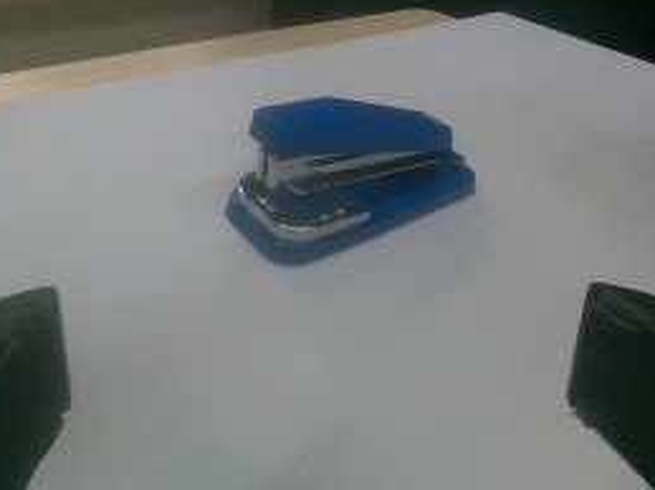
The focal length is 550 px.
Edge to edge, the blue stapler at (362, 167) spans 2.7 inches.
